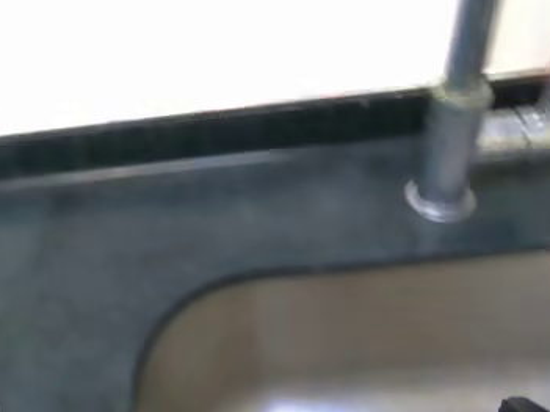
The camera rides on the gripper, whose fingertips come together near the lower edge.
The faucet within 49 cm of the fingers' ends? Answer in JSON.
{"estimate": true}
